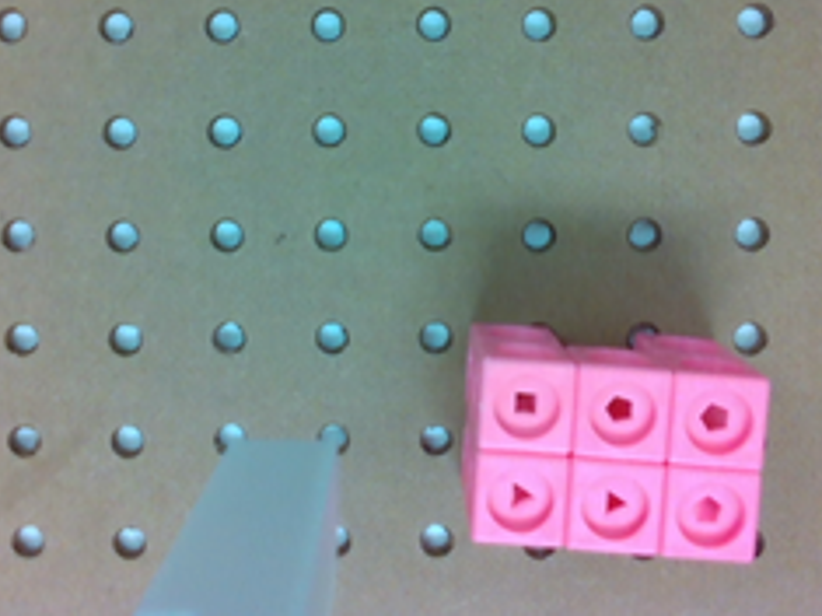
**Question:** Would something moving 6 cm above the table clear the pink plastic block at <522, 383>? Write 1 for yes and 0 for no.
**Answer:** 1

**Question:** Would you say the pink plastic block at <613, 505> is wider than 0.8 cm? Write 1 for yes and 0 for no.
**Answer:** 1

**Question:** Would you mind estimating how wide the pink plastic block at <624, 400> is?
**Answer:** approx. 1.9 cm

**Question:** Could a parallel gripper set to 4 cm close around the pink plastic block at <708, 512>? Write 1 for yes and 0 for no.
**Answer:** 1

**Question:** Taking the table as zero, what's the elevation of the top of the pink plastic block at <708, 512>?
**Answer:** approx. 3.9 cm

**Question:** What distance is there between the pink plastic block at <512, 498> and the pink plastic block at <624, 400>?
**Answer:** approx. 3.1 cm

